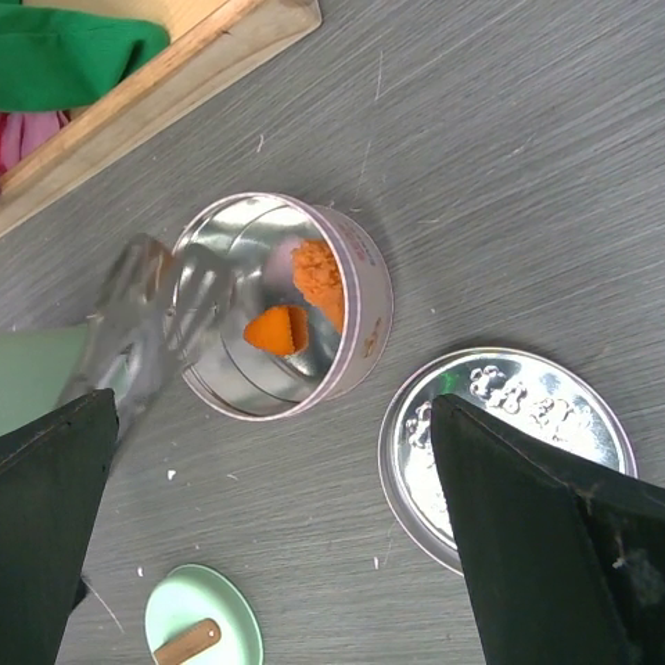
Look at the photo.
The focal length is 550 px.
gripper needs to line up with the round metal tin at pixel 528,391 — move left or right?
Right.
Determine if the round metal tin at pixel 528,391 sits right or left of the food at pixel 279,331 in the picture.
Right.
